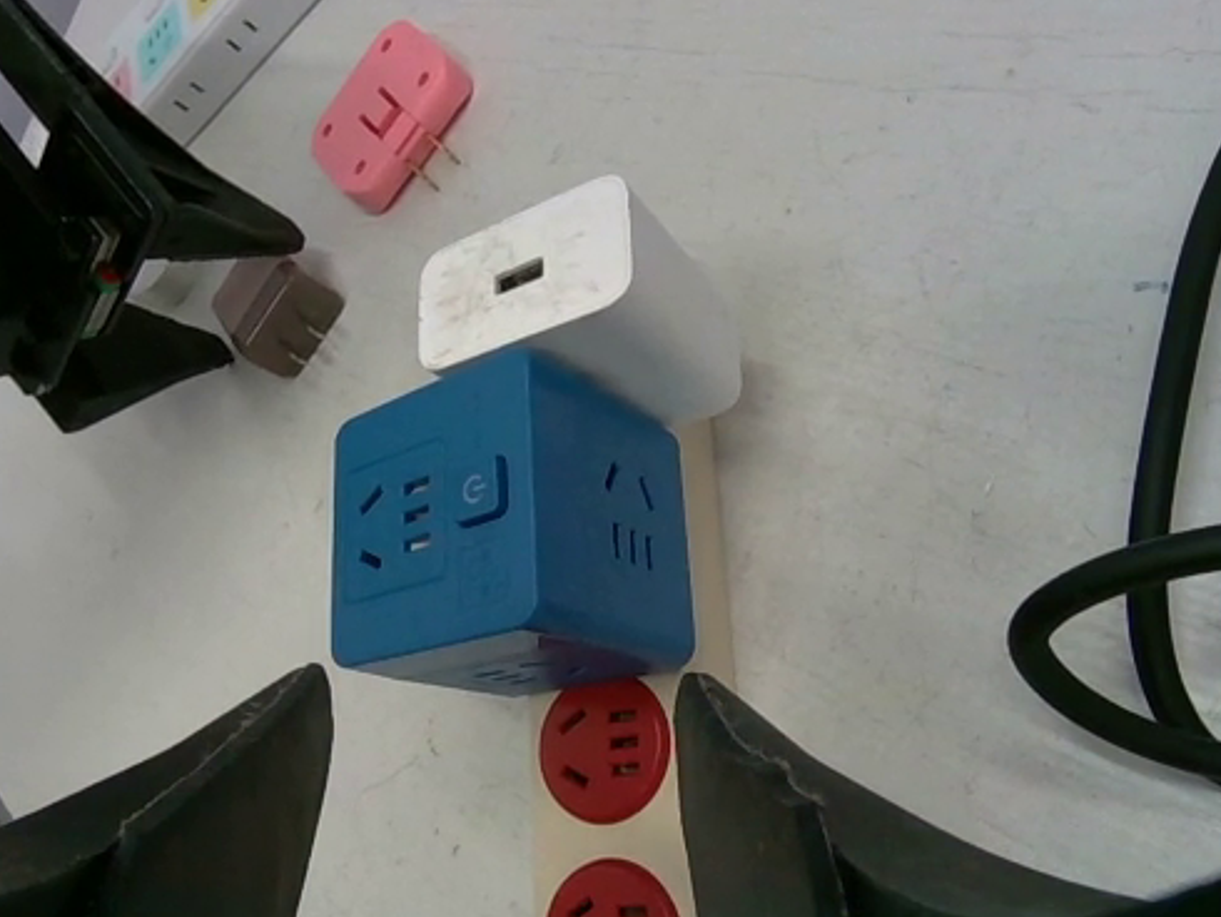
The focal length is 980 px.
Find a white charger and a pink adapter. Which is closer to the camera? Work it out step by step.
White charger: at (581, 280), depth ≈ 19.6 cm
Pink adapter: at (404, 93), depth ≈ 36.9 cm
Compare the depths: 19.6 < 36.9
Answer: white charger
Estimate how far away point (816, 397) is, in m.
0.257
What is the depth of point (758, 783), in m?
0.098
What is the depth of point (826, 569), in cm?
24.5
